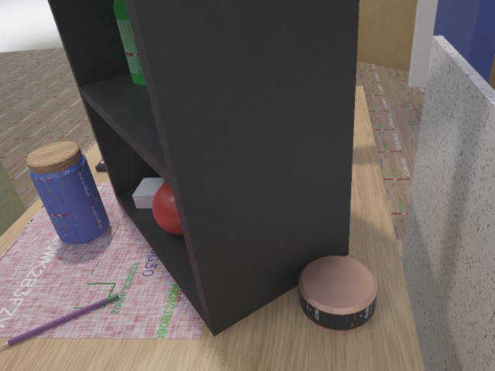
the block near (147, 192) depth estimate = 0.617 metres
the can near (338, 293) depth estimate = 0.425 metres
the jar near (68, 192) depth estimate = 0.545 metres
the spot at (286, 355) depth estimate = 0.409 metres
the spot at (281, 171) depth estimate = 0.390 metres
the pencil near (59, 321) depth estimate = 0.471 metres
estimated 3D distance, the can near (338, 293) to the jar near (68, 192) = 0.375 metres
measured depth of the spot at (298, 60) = 0.345 metres
